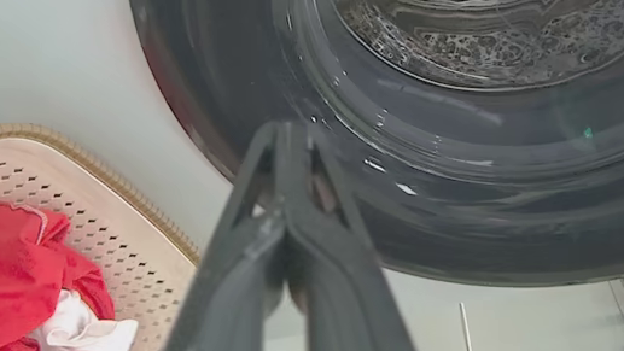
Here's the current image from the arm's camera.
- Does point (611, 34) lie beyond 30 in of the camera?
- no
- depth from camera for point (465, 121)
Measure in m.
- 0.482 m
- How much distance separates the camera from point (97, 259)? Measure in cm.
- 53.6 cm
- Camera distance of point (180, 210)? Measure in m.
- 0.574 m
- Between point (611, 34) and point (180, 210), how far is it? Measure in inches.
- 15.6 in
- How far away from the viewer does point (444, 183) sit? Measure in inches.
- 19.4 in
